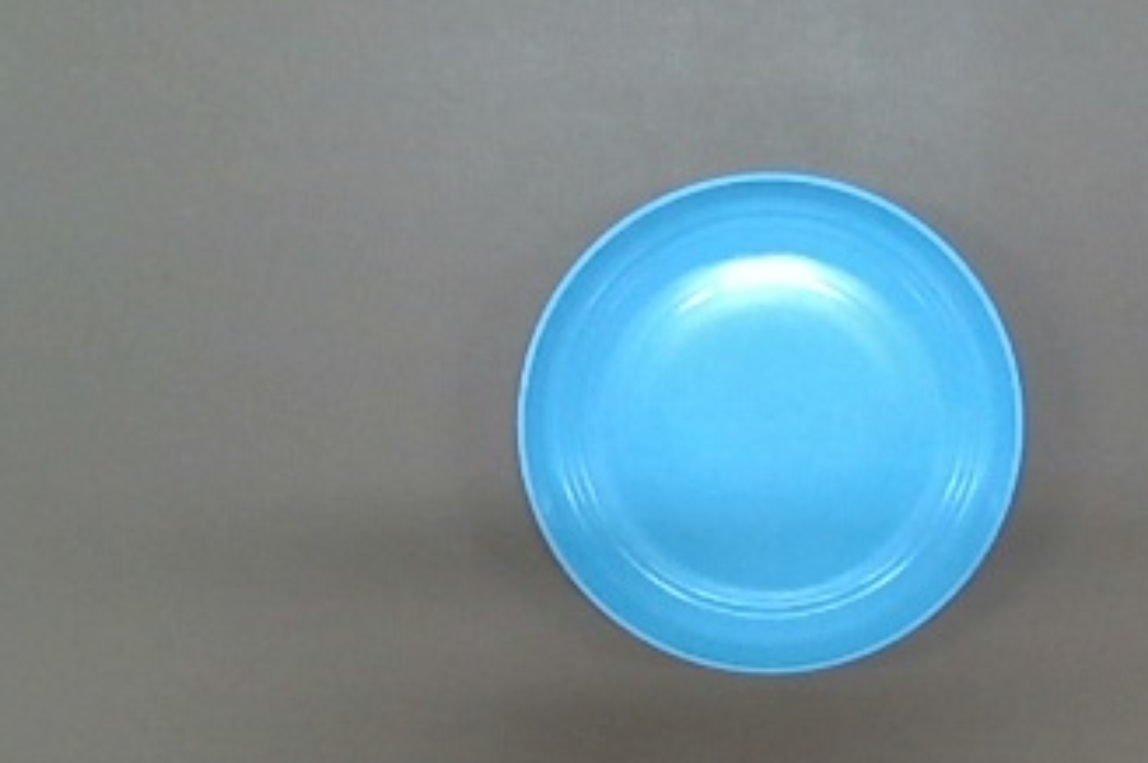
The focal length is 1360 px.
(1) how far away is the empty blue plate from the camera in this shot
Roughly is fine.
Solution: roughly 55cm
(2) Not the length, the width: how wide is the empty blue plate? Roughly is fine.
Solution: roughly 20cm
